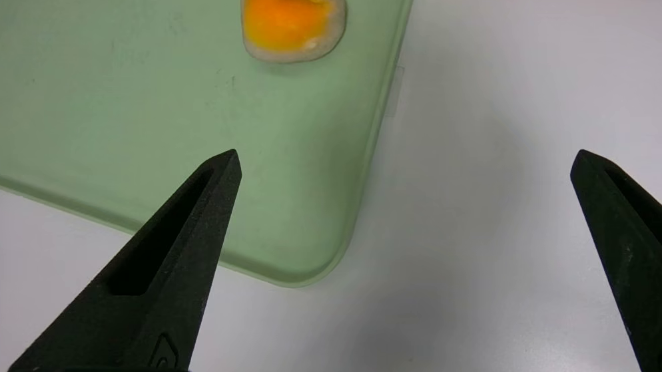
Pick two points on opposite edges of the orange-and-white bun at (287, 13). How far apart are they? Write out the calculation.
Physical size ≈ 5.8 cm
Edge pixels: (242, 13), (345, 13)
Size in the image = 345 - 242 = 103 px
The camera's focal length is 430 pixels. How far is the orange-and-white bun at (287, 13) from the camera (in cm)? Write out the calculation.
Distance from the camera = focal length * physical size / size in the image = 430 * 5.8 / 103 = 24.2 cm
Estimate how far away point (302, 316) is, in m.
0.252
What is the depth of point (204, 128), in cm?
28.6
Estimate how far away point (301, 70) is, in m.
0.271
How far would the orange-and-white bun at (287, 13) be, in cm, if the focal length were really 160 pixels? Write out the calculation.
Distance from the camera = focal length * physical size / size in the image = 160 * 5.8 / 103 = 9.0 cm
